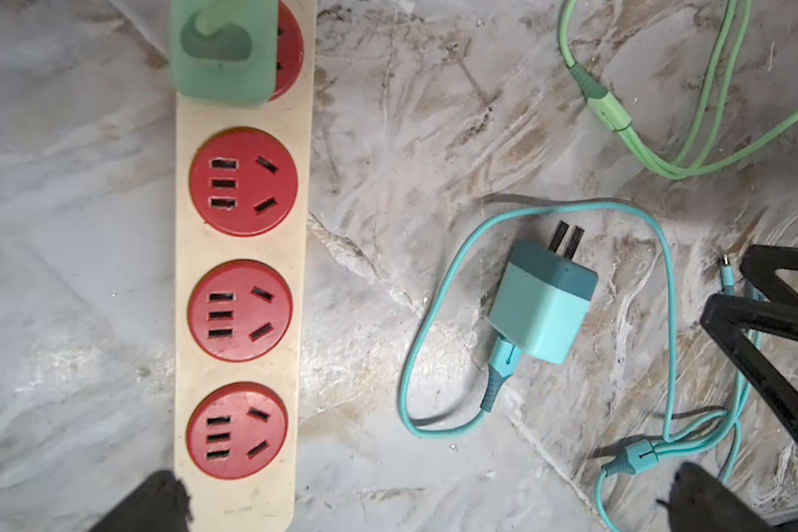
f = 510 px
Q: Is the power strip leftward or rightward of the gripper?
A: Left, judging by the image.
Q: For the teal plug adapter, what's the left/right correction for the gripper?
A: 53mm to the right, approximately.
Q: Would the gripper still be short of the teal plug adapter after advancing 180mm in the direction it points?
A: no
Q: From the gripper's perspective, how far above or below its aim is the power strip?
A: Approximately 16mm up.
